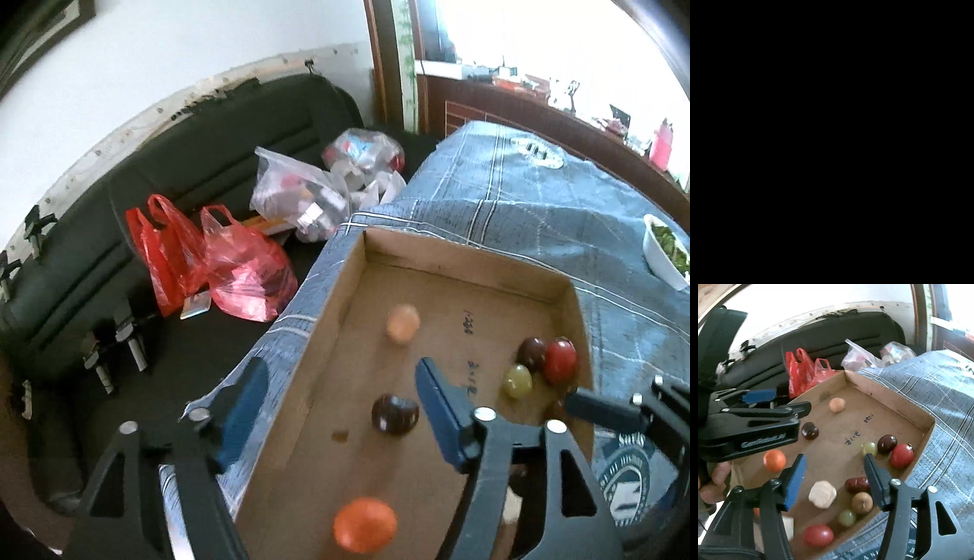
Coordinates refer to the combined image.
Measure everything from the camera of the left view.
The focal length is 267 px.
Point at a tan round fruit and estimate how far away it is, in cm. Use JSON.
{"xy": [403, 324], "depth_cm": 18.1}
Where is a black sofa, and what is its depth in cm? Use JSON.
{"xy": [194, 172], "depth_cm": 71.7}
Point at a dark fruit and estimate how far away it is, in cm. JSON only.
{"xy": [396, 413], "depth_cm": 14.0}
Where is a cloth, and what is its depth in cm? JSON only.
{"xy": [539, 194], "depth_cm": 30.6}
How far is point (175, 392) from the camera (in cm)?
55.5
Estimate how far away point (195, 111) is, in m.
0.721
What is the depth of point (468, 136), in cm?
41.4
